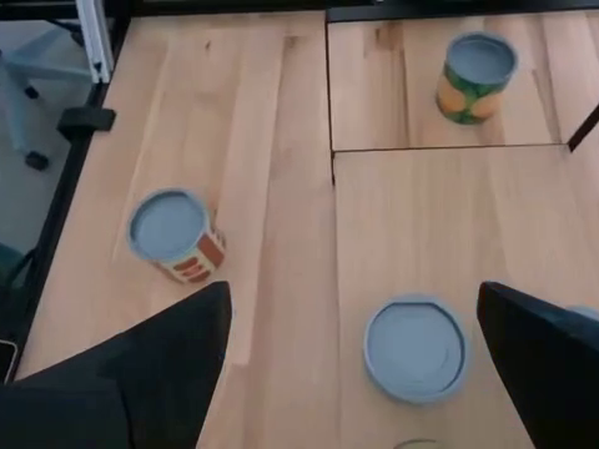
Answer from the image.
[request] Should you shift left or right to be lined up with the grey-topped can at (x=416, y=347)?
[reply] Right, as far as I can tell.
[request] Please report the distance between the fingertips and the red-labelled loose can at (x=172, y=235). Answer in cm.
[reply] Distance is 24.1 cm.
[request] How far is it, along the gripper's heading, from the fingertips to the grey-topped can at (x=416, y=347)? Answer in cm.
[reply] 11.7 cm from the fingertips.
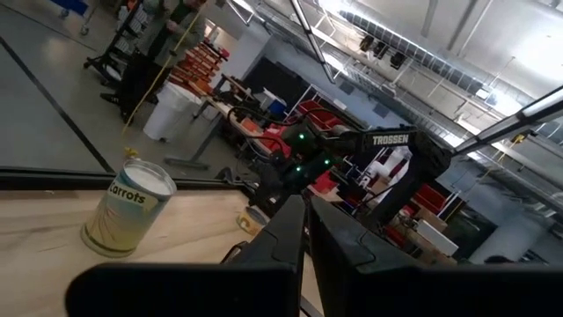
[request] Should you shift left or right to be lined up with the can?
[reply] Left, as far as I can tell.
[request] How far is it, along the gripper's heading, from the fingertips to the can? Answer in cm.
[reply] 18.6 cm from the fingertips.
